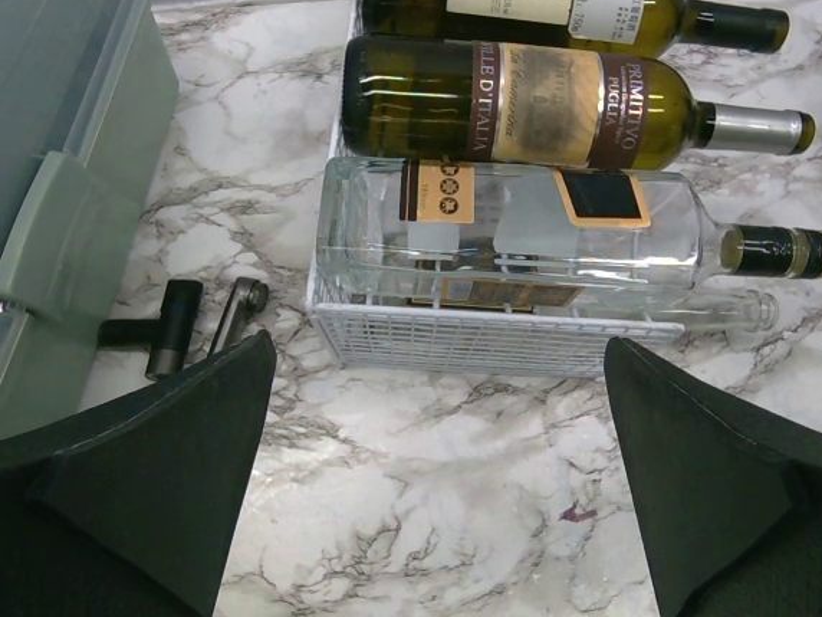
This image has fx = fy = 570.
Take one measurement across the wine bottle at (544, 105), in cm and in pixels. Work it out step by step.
Real size ≈ 28.8 cm
Edge pixels: (344, 94), (813, 121)
Size in pixels = √((813 − 344)² + (121 − 94)²) = 470 px
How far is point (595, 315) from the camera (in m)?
0.31
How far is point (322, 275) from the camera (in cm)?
29.5
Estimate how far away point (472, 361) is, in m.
0.39
